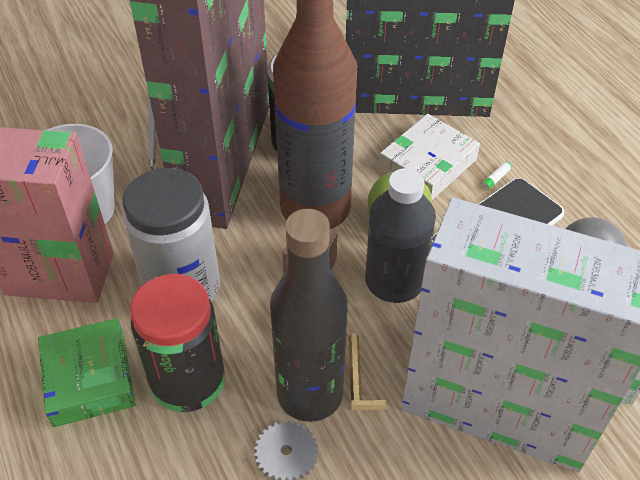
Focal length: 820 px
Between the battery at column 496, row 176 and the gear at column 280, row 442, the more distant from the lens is the battery.
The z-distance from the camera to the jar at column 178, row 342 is 642 millimetres.
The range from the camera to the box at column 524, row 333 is 581 millimetres.
